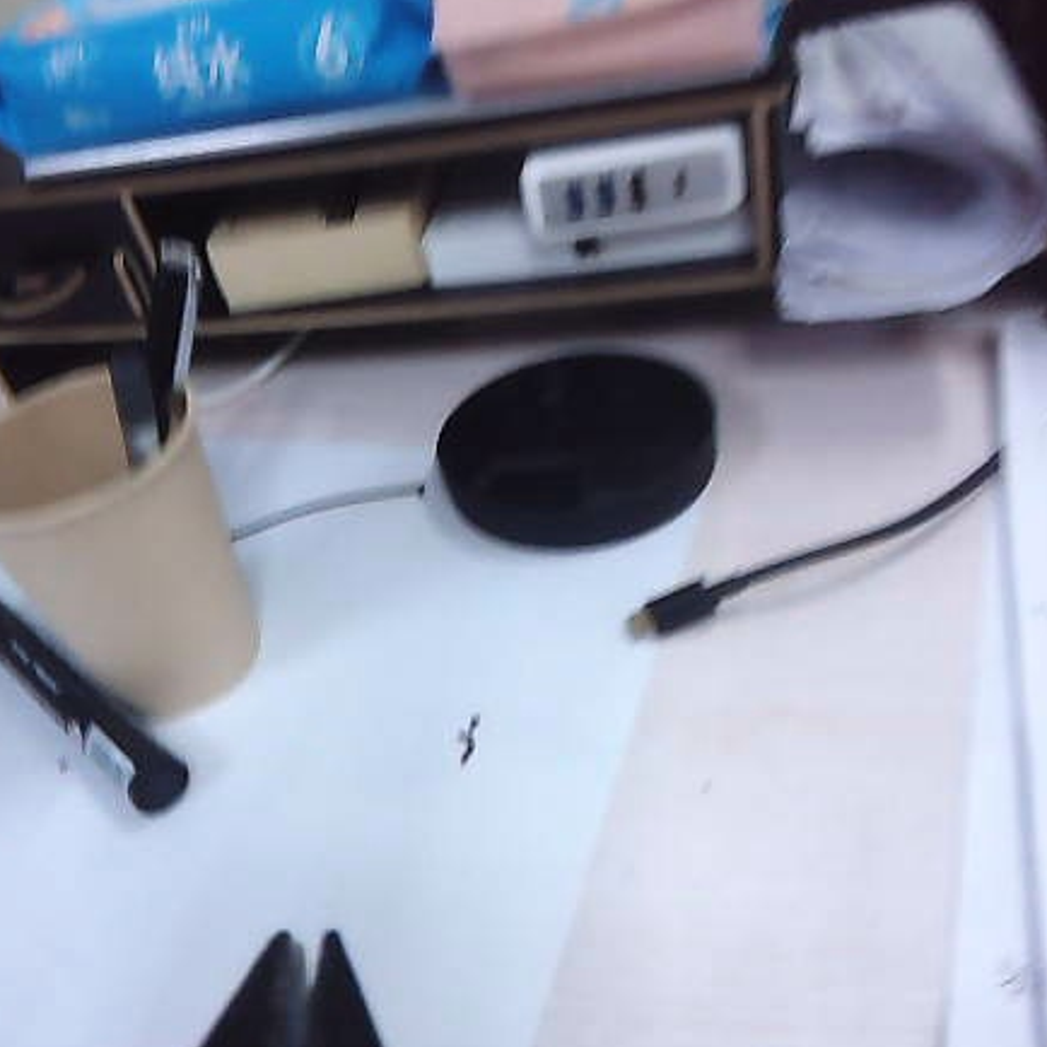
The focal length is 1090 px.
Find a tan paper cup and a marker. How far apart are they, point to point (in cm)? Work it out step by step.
Tan paper cup: pixel (121, 558), depth ~ 30.2 cm
Marker: pixel (153, 778), depth ~ 31.1 cm
Difference in the image plane ~ 6.3 cm
Depth difference = 31.1 - 30.2 = 0.9 cm
Distance = sqrt(difference in the image plane**2 + depth difference**2) = sqrt(6.3**2 + 0.9**2) = 6.4 cm
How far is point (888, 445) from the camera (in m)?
0.370
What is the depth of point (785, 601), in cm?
32.6
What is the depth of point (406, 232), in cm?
43.6
